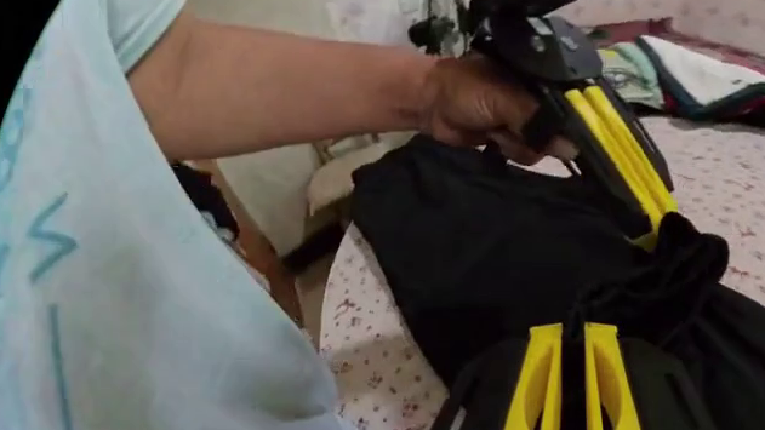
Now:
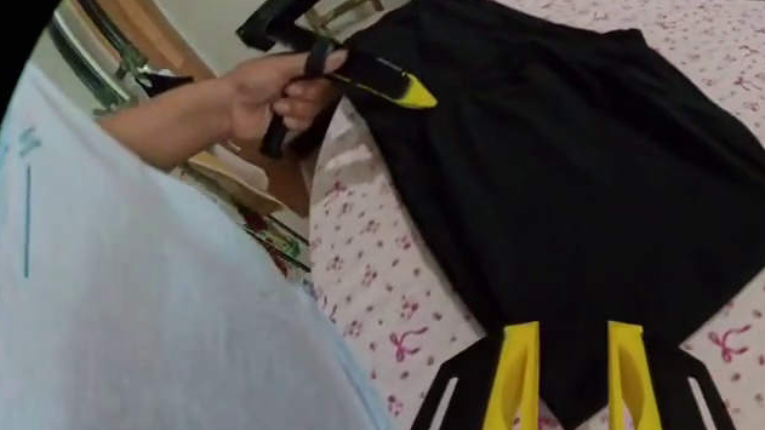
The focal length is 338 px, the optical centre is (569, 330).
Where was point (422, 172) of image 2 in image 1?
[422, 296]
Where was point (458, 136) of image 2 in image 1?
[452, 267]
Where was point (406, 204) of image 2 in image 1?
[407, 320]
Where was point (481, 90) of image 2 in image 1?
[470, 229]
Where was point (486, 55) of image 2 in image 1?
[474, 197]
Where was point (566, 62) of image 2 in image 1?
[538, 205]
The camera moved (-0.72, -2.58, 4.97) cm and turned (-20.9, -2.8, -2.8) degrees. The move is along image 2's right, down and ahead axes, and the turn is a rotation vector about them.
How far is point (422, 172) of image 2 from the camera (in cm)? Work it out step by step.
Match in image 1: (422, 296)
Lens distortion: too large to triangulate
Estimated depth ≈ 27.0 cm
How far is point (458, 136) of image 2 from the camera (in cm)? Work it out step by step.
Match in image 1: (452, 267)
Lens distortion: too large to triangulate
Estimated depth ≈ 27.7 cm
